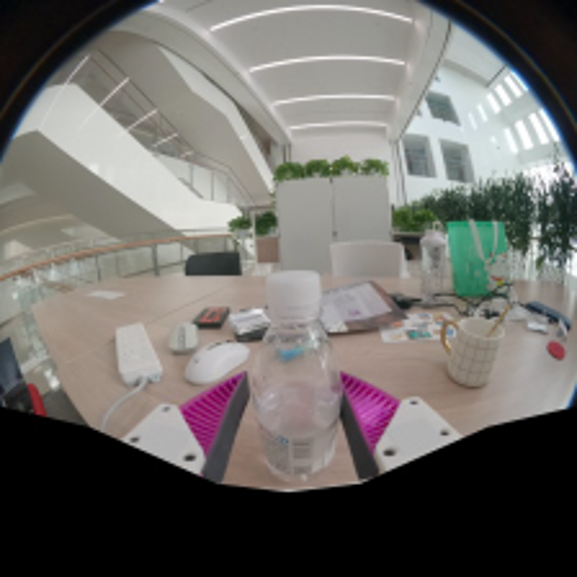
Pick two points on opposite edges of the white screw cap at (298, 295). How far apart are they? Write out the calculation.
Real size ≈ 2.8 cm
Edges: (269, 298), (321, 294)
Size in the image = √((321 - 269)² + (298 - 294)²) = 52 px
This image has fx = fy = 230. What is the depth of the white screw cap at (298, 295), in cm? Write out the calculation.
Depth = focal length × real size / size in the image = 230 × 2.8 / 52 = 12.4 cm
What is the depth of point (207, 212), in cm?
418.1
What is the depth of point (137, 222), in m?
2.82
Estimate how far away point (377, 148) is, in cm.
593.1
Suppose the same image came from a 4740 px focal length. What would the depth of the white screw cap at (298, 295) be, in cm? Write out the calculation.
Depth = focal length × real size / size in the image = 4740 × 2.8 / 52 = 255.2 cm
